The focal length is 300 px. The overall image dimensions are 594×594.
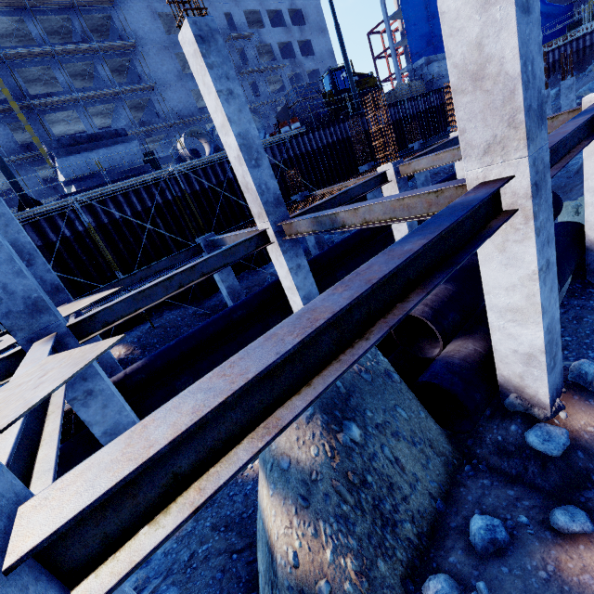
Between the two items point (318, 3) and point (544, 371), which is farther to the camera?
point (318, 3)

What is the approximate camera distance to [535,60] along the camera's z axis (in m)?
2.84

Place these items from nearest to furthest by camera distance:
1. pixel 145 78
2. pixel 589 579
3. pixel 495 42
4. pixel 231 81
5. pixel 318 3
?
pixel 495 42 < pixel 589 579 < pixel 231 81 < pixel 145 78 < pixel 318 3

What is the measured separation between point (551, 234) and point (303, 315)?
11.5 ft

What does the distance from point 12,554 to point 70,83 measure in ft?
140

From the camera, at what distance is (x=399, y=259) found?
2131mm

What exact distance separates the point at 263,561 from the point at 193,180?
15261 mm

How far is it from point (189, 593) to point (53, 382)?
13.4 feet

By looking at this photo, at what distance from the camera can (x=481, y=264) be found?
3789mm

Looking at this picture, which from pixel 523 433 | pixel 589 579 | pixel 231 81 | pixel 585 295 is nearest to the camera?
pixel 589 579

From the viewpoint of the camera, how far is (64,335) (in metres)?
4.89

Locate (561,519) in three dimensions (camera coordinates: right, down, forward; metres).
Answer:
(2.95, 2.49, 3.32)

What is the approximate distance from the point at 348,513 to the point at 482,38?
494cm

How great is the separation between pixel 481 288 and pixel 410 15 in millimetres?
61339

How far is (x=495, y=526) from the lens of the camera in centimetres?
348

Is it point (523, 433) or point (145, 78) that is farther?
point (145, 78)

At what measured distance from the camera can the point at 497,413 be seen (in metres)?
4.60

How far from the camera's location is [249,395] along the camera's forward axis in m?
1.61

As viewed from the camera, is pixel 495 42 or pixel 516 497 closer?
pixel 495 42

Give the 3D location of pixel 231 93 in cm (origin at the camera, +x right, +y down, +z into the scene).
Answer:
(-136, -425, 620)

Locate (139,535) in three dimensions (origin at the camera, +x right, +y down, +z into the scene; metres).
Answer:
(-0.69, 1.05, 1.31)

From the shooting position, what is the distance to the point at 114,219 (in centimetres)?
1320

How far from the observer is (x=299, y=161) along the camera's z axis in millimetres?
18609
